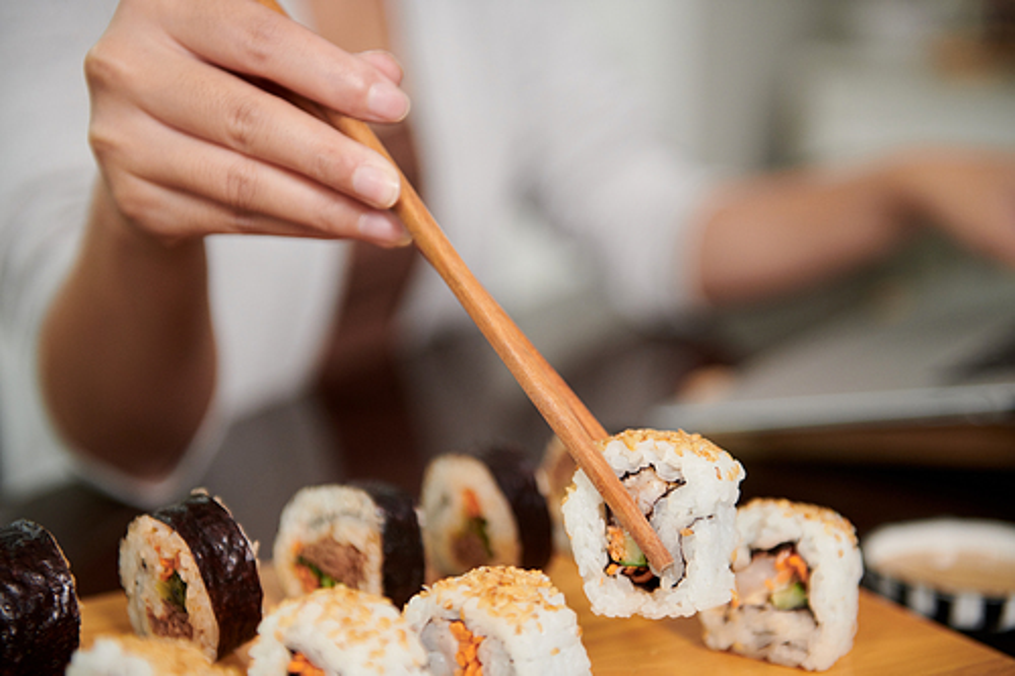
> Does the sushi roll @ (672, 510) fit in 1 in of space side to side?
No.
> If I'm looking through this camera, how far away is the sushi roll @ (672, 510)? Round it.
The z-distance from the camera to the sushi roll @ (672, 510) is 10 in.
